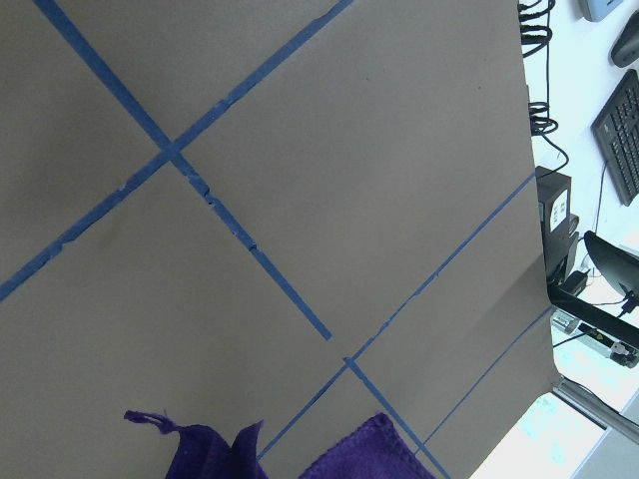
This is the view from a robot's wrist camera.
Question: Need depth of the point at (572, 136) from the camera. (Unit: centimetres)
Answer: Around 92.9 cm.

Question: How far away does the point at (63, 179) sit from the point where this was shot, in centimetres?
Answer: Depth: 32.3 cm.

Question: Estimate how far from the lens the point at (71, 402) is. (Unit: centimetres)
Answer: Its depth is about 40.4 cm.

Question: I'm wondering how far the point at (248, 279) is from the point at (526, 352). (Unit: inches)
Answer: Around 32.5 in, point to point.

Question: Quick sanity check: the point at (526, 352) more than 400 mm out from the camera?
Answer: yes

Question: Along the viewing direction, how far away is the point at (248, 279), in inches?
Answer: Maybe 18.3 in.

